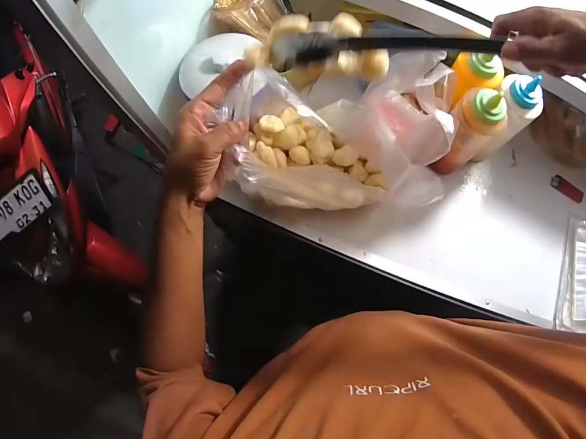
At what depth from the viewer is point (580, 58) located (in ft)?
0.676

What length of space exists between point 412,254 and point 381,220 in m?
0.070

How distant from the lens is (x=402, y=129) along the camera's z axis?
435 millimetres

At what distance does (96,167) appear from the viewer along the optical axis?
1.492m

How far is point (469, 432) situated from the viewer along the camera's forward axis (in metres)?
0.189

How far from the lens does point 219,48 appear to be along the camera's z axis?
43.1cm

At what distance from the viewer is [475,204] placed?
53.6cm

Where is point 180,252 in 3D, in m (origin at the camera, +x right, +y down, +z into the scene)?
(-0.112, 0.034, 0.347)

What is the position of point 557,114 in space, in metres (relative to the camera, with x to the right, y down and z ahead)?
(0.479, -0.183, 0.503)

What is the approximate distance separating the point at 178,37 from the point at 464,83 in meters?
0.380

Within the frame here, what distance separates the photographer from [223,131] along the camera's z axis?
31.2 centimetres

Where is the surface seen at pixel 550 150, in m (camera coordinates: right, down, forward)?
(0.480, -0.120, 0.535)

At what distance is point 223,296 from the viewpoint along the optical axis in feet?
5.615

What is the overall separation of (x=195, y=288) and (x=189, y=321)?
3.8 cm

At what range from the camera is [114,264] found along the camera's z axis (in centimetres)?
115.4
